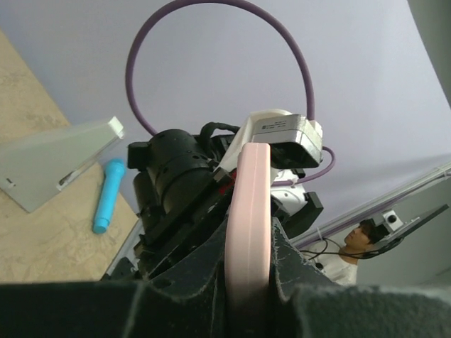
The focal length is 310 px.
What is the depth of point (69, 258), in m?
0.540
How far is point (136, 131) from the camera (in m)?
0.781
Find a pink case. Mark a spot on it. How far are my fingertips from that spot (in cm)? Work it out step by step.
Where the fingertips would meet: pixel (253, 220), depth ≈ 14.8 cm
Pink case: pixel (248, 220), depth ≈ 8.3 cm
Ahead = object depth - fingertip depth = 8.3 - 14.8 = -6.5 cm
Right of the fingertips ≈ 0.2 cm
Down from the fingertips ≈ -1.1 cm
Straight-line distance = √(ahead² + right² + down²) = √((-6.5)² + 0.2² + (-1.1)²) = 6.6 cm
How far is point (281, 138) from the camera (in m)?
0.200
